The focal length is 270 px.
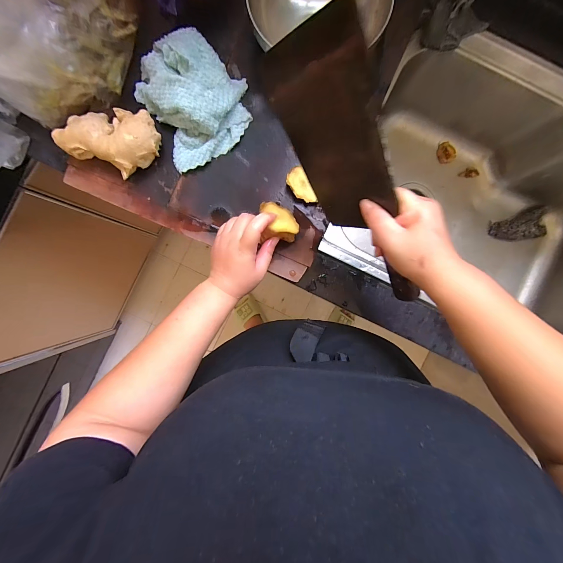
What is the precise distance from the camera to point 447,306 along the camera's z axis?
0.26 meters

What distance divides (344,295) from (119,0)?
0.51 meters

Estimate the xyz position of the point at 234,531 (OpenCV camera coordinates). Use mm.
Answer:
(-24, 125, 135)

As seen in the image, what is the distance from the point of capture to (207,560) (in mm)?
127

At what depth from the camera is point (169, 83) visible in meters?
0.36

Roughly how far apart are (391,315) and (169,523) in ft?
1.27

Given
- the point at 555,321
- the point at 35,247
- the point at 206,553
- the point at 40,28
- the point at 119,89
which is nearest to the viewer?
the point at 206,553

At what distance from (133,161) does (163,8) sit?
23.4cm

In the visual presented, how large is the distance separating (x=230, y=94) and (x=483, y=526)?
0.48 m

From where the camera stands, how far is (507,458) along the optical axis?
0.563 ft

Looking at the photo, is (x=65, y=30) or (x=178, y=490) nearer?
(x=178, y=490)

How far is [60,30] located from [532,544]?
1.928 feet

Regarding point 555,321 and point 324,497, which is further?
point 555,321

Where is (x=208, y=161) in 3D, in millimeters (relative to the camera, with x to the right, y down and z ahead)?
(-107, -176, 394)

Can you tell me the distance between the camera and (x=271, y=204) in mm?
359

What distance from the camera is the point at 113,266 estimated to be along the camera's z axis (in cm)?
102.9

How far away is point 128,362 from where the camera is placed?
302 mm

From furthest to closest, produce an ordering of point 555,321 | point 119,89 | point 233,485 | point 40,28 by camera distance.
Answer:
point 555,321, point 119,89, point 40,28, point 233,485

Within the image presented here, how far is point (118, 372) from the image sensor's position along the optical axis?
0.967 ft

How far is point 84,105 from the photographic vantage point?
0.39 metres

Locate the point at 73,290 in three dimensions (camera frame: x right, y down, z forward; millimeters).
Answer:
(-695, 29, 899)

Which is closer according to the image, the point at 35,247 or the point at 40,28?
the point at 40,28

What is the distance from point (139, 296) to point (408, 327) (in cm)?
109.5
